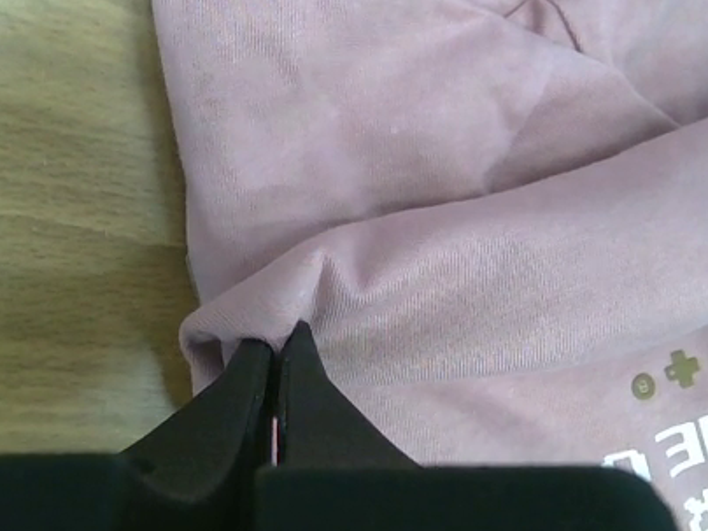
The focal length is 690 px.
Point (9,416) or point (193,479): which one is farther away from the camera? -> Point (9,416)
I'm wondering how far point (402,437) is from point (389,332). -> ~3.7 cm
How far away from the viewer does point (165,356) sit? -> ~16.8 cm
